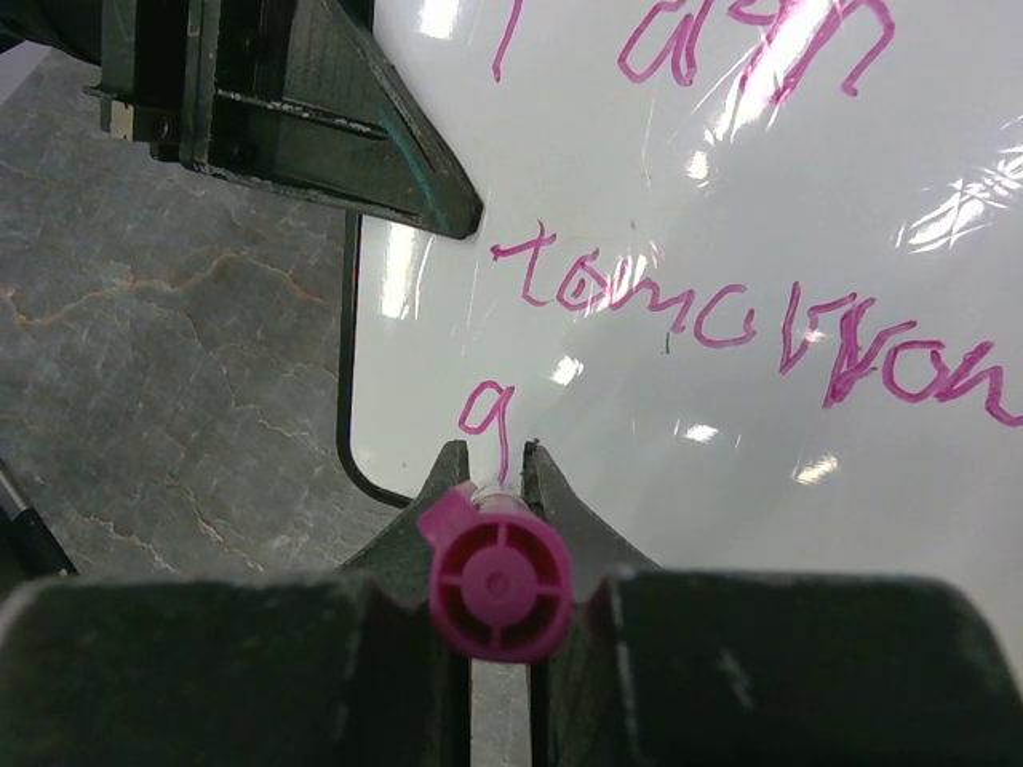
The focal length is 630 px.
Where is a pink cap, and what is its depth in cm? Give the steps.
Position in the image: (502, 566)
Edge pixels: (430, 583), (570, 561)
Size in pixels = √((570 - 430)² + (583 - 561)²) = 142 px
Real size ≈ 1.4 cm
Depth = focal length · real size / size in pixels = 630 · 1.4 / 142 = 6.2 cm
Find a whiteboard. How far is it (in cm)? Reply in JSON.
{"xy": [737, 283], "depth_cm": 17.1}
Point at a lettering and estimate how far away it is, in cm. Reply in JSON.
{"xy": [499, 411], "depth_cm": 20.9}
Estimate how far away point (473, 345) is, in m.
0.20
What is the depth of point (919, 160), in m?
0.15
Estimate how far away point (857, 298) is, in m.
0.16
